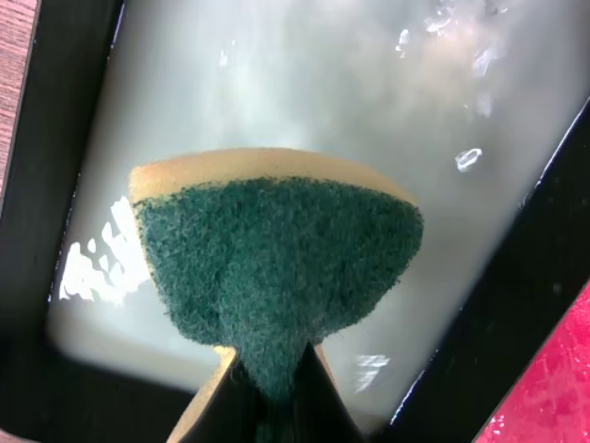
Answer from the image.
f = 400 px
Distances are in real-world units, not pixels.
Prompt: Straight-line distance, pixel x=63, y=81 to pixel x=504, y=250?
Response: 17.7 centimetres.

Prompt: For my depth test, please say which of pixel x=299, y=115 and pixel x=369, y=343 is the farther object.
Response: Pixel x=369, y=343.

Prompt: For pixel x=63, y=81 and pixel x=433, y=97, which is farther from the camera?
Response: Pixel x=433, y=97.

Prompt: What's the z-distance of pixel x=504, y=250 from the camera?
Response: 17.2 centimetres.

